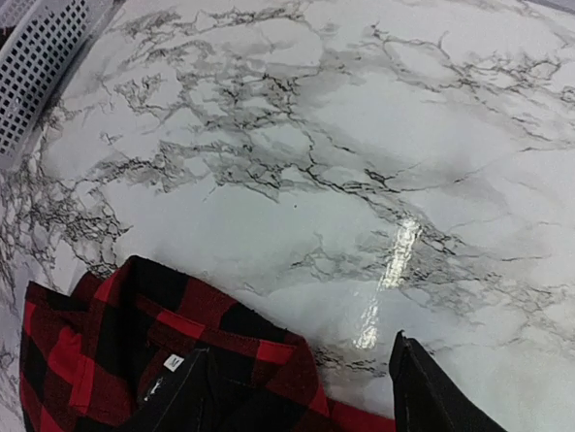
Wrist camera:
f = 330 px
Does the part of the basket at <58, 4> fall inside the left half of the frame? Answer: yes
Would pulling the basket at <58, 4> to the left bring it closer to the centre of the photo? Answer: no
